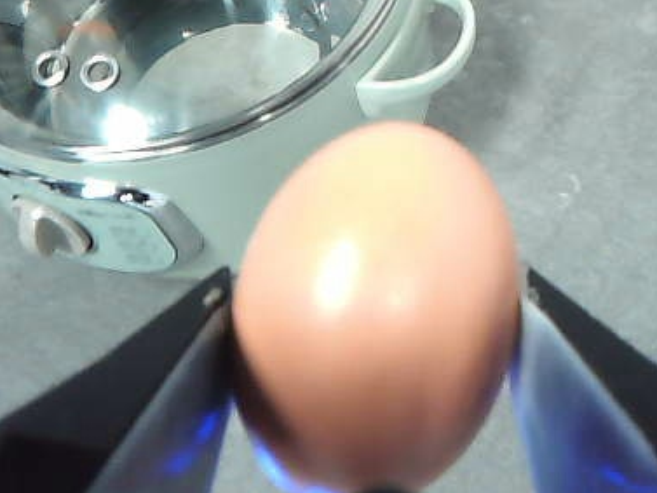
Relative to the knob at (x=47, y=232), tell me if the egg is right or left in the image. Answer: right
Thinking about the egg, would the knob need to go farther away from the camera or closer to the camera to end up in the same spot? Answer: closer
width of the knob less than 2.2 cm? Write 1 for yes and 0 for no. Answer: 0
